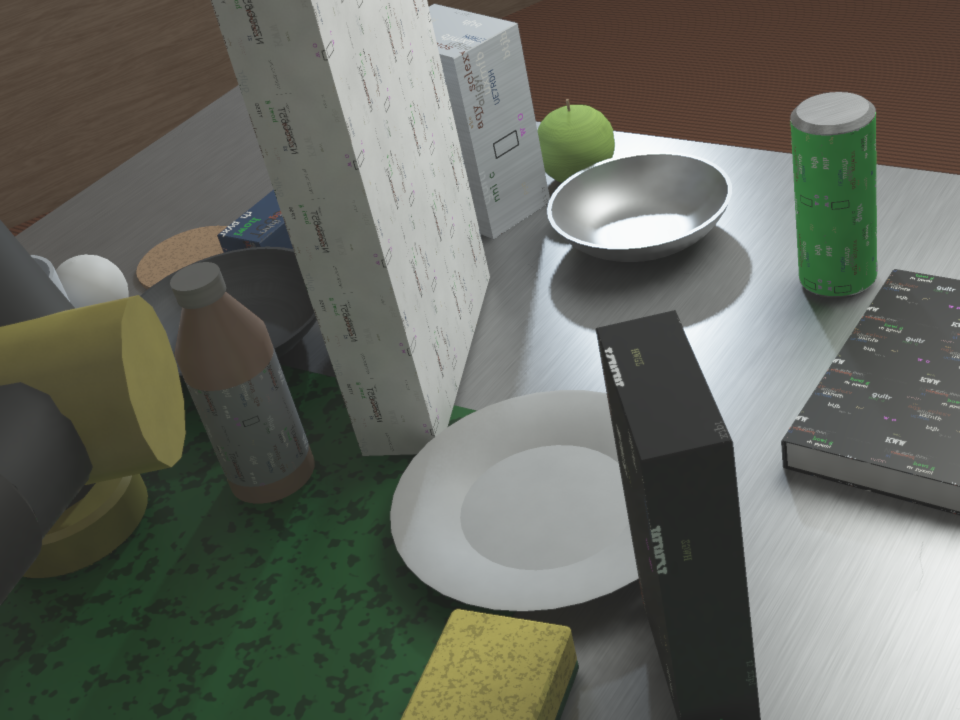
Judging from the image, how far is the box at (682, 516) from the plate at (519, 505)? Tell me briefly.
0.25 m
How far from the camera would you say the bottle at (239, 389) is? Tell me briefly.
Around 0.76 m.
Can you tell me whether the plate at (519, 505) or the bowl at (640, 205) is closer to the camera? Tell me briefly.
Should be the plate.
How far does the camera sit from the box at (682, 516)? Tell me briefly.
Roughly 0.52 m.
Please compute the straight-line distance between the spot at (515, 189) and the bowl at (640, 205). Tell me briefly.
It comes to 0.10 m.
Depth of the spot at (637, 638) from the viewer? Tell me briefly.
That's 0.67 m.
